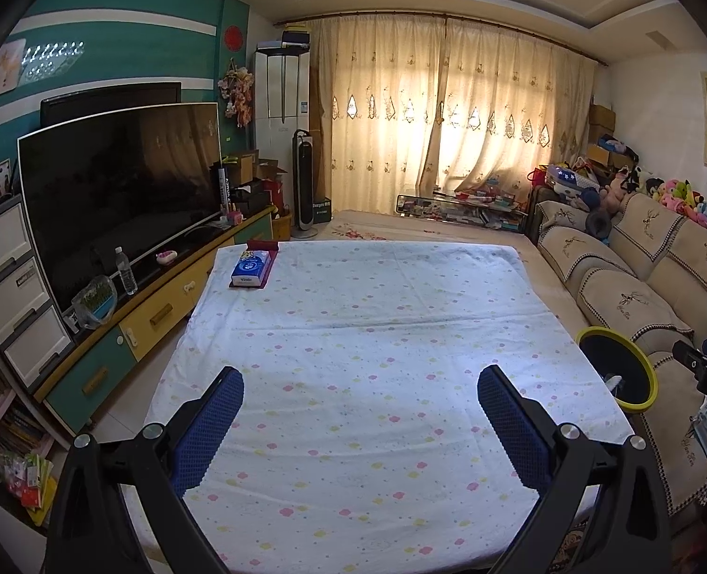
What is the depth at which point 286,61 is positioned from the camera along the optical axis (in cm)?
194.2

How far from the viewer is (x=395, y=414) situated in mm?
278

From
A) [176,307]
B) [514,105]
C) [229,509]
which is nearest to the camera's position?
[229,509]

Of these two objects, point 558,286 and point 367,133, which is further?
point 367,133

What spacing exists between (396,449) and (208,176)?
2063 mm

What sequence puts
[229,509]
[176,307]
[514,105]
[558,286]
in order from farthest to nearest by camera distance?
[514,105] > [558,286] > [176,307] > [229,509]

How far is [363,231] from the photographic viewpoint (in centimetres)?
223.5

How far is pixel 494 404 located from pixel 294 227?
8.611ft

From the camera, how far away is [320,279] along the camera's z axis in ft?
1.673

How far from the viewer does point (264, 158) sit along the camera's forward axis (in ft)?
7.611

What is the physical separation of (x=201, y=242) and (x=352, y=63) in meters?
2.254

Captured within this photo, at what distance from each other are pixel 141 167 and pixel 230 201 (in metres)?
0.770

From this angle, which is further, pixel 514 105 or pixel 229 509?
pixel 514 105

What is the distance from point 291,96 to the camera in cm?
213.7

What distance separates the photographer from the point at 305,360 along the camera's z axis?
1.127 feet

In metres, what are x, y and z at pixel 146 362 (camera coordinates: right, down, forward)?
(-1.076, 0.389, 1.187)

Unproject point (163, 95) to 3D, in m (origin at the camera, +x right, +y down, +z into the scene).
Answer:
(-1.182, -1.189, 1.201)

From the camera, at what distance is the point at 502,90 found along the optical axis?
2048 millimetres

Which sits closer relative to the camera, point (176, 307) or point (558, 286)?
point (176, 307)

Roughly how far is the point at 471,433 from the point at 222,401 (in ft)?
0.847

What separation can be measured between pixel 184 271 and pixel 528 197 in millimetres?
2973

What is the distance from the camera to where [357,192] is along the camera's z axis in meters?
2.917

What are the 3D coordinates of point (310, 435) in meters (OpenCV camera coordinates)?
(-0.043, 0.145, 0.255)
